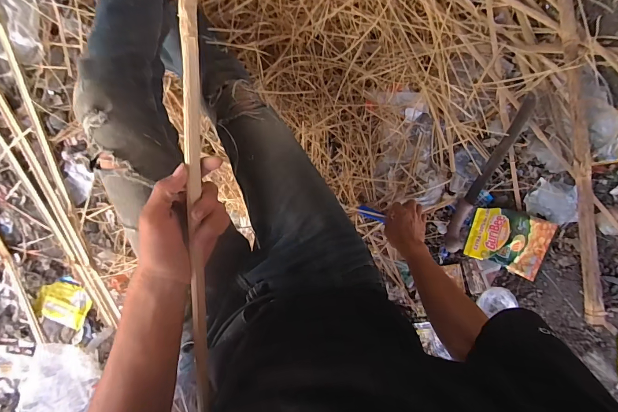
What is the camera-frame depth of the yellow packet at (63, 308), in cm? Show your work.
Edge pixels: (38, 291), (88, 312)
Real span across the view ≈ 14.8 cm
Span in pixels = √((88 − 38)² + (312 − 291)²) = 54 px
Focal length ≈ 330 px
Depth = focal length × real span ÷ span in pixels = 330 × 14.8 ÷ 54 = 90.4 cm
